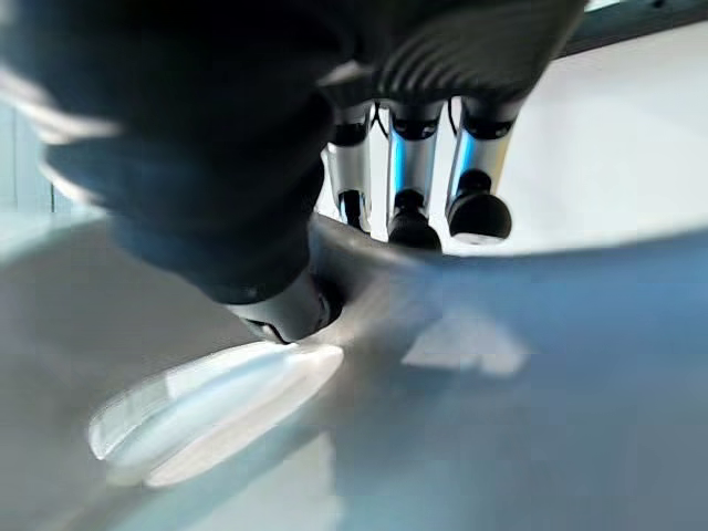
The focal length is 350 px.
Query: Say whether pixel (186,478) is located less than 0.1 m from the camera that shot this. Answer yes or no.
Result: No.
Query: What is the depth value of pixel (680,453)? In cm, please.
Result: 5.9 cm.
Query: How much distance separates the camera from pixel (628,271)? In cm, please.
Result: 9.7 cm.
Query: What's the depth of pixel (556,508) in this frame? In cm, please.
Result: 6.2 cm.
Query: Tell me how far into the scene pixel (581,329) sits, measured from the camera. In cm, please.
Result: 8.4 cm.
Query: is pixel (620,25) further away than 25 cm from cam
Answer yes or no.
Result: Yes.
